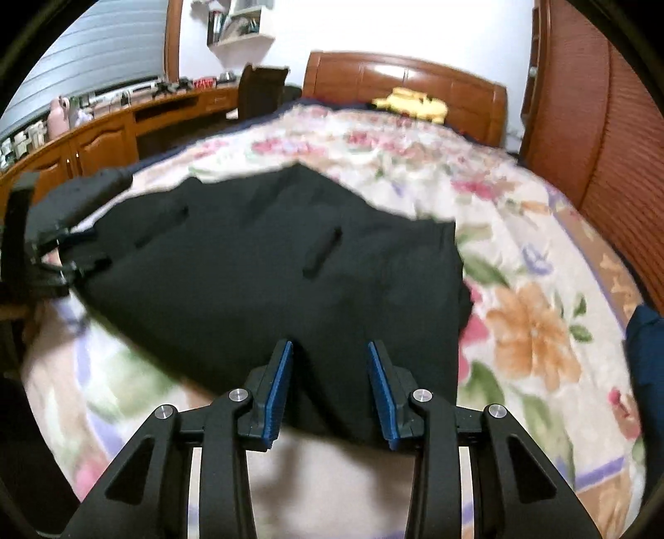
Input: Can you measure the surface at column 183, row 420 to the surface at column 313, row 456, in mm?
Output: I get 120 millimetres.
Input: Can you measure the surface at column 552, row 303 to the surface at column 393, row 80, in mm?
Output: I get 1931 millimetres.
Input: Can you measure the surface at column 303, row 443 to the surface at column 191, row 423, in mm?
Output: I get 118 millimetres.
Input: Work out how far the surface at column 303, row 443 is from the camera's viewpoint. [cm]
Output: 15.9 centimetres or so.
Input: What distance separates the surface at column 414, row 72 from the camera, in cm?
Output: The depth is 134.5 centimetres.
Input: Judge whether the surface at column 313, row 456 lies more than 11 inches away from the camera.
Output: No
